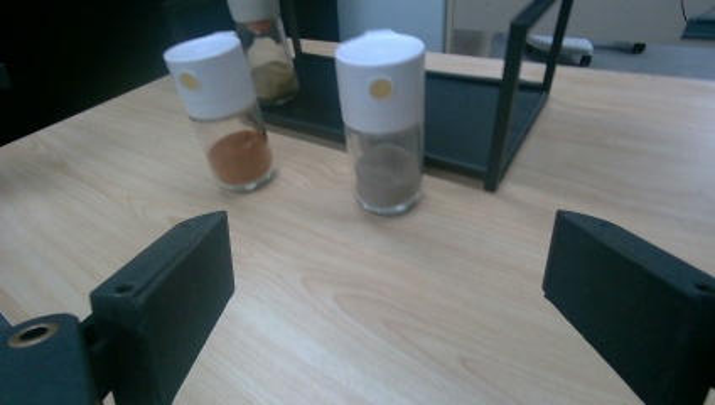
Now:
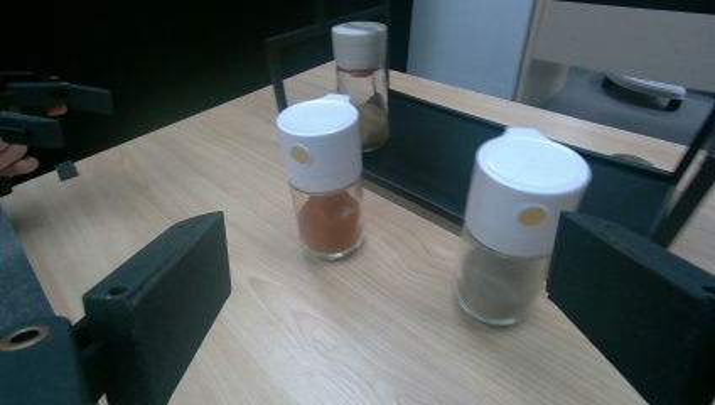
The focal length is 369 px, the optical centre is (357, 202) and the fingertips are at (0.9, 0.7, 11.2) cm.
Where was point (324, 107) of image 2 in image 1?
[210, 42]
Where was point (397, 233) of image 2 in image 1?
[307, 163]
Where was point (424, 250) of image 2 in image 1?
[331, 172]
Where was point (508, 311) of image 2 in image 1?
[395, 195]
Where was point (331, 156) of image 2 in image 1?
[218, 79]
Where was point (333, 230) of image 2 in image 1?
[238, 158]
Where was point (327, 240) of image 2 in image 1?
[236, 169]
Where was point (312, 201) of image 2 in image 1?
[220, 140]
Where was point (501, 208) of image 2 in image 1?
[356, 87]
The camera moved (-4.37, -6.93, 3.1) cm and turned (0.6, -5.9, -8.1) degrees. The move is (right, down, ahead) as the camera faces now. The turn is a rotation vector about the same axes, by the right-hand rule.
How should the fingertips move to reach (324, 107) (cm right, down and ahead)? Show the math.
In image 1: (210, 42)
Lens distortion: small
Without the rotation = (210, 42) rotated by (-0.6, 5.9, 8.1) degrees = (275, 36)
Shift in y = 36 - 107 = -71 px
Pixels from centre = 36 - 202 = -166 px
Depth = (focal length · move down - pixels from centre · move ahead) / shift = (369 · (-6.93) - (-166) · 3.1) / (-71) = (-2557.17 - (-514.6)) / (-71) = -2042.57 / (-71) = 28.8 cm
Right of the camera = (x - centre x) · depth / focal length = (324 - 357) · 28.8 / 369 = -2.6 cm
Down from the camera = (y - centre y) · depth / focal length = (107 - 202) · 28.8 / 369 = -7.4 cm
From the fingertips = (right, down, depth) - fingertips = (-2.6, -7.4, 28.8) - (0.9, 0.7, 11.2) = (-3.5, -8.1, 17.6) cm
Is that point where the fingertips would close? no
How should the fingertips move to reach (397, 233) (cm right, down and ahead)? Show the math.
In image 1: (307, 163)
Lens distortion: small
Without the rotation = (307, 163) rotated by (-0.6, 5.9, 8.1) degrees = (351, 163)
Shift in y = 163 - 233 = -70 px
Pixels from centre = 163 - 202 = -39 px
Depth = (focal length · move down - pixels from centre · move ahead) / shift = (369 · (-6.93) - (-39) · 3.1) / (-70) = (-2557.17 - (-120.9)) / (-70) = -2436.27 / (-70) = 34.8 cm
Right of the camera = (x - centre x) · depth / focal length = (397 - 357) · 34.8 / 369 = 3.8 cm
Down from the camera = (y - centre y) · depth / focal length = (233 - 202) · 34.8 / 369 = 2.9 cm
From the fingertips = (right, down, depth) - fingertips = (3.8, 2.9, 34.8) - (0.9, 0.7, 11.2) = (2.9, 2.2, 23.6) cm
Is that point where the fingertips would close? no
